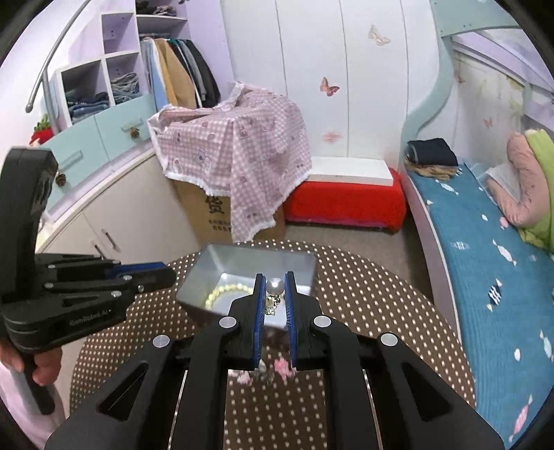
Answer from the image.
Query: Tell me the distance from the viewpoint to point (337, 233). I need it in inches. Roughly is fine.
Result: 55 in.
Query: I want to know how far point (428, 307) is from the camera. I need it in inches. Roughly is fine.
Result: 9 in.
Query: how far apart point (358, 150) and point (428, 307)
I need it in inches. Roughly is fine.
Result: 54 in.
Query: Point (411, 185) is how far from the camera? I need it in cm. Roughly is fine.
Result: 105 cm.
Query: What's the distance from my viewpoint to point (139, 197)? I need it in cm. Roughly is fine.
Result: 82 cm.
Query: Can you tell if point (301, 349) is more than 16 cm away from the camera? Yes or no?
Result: No.
